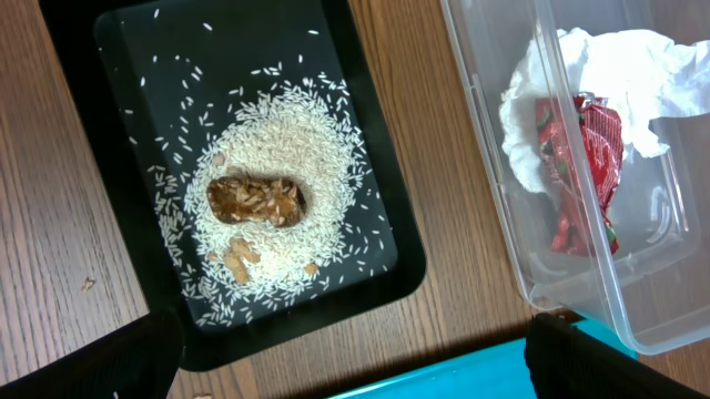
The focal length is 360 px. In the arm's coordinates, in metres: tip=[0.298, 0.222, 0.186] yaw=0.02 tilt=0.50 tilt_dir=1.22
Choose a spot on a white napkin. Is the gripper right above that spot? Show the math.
White napkin: pixel (629, 65)
Spot straight below the gripper: (306, 245)
Error right in the image ≈ 0.262 m
Error up in the image ≈ 0.149 m
Image right, in the arm's axes = (cos(yaw), sin(yaw)) = (cos(0.02), sin(0.02)) = (1.000, 0.020)
Image up, in the arm's axes = (-sin(yaw), cos(yaw)) = (-0.020, 1.000)
Move = error right × image right + error up × image up = 0.262 × (1.000, 0.020) + 0.149 × (-0.020, 1.000) = (0.259, 0.154) m
Target = tip + move = (0.298, 0.222) + (0.259, 0.154) = (0.557, 0.376) m
Length of the move = √(0.259² + 0.154²) = 0.301 m
Lined up (within 0.02 m)? 0.301 ≥ 0.02, so no
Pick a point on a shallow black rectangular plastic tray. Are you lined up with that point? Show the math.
Shallow black rectangular plastic tray: pixel (215, 347)
Spot straight below the gripper: (306, 245)
Error right in the image ≈ -0.066 m
Error up in the image ≈ -0.076 m
Image right, in the arm's axes = (cos(yaw), sin(yaw)) = (cos(0.02), sin(0.02)) = (1.000, 0.020)
Image up, in the arm's axes = (-sin(yaw), cos(yaw)) = (-0.020, 1.000)
Move = error right × image right + error up × image up = -0.066 × (1.000, 0.020) + (-0.076) × (-0.020, 1.000) = (-0.064, -0.077) m
Target = tip + move = (0.298, 0.222) + (-0.064, -0.077) = (0.234, 0.145) m
Length of the move = √((-0.064)² + (-0.077)²) = 0.100 m
Lined up (within 0.02 m)? 0.100 ≥ 0.02, so no
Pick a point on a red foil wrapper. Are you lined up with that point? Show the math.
Red foil wrapper: pixel (600, 121)
Spot straight below the gripper: (306, 245)
Error right in the image ≈ 0.208 m
Error up in the image ≈ 0.094 m
Image right, in the arm's axes = (cos(yaw), sin(yaw)) = (cos(0.02), sin(0.02)) = (1.000, 0.020)
Image up, in the arm's axes = (-sin(yaw), cos(yaw)) = (-0.020, 1.000)
Move = error right × image right + error up × image up = 0.208 × (1.000, 0.020) + 0.094 × (-0.020, 1.000) = (0.206, 0.098) m
Target = tip + move = (0.298, 0.222) + (0.206, 0.098) = (0.504, 0.320) m
Length of the move = √(0.206² + 0.098²) = 0.228 m
Lined up (within 0.02 m)? 0.228 ≥ 0.02, so no
